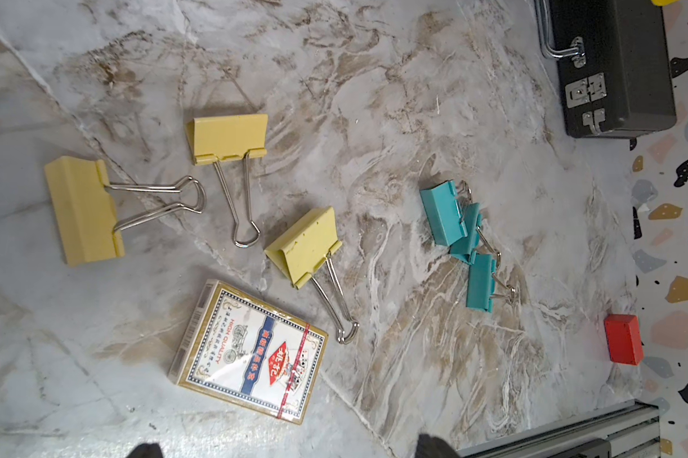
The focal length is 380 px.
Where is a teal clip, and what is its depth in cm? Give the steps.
Location: (438, 198)
Edge pixels: (436, 186), (452, 243)
Apparent span = √((452 - 436)² + (243 - 186)²) = 59 px
Real span ≈ 4.9 cm
Distance = focal length × real span / apparent span = 380 × 4.9 / 59 = 31.6 cm
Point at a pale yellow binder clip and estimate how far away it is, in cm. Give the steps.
Location: (78, 180)
Edge pixels: (56, 215), (198, 181)
Apparent span = √((198 - 56)² + (215 - 181)²) = 146 px
Real span ≈ 7.8 cm
Distance = focal length × real span / apparent span = 380 × 7.8 / 146 = 20.3 cm
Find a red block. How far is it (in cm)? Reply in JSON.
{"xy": [622, 325], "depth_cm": 51.7}
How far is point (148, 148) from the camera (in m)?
0.222
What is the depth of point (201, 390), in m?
0.213
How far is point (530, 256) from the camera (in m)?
0.437
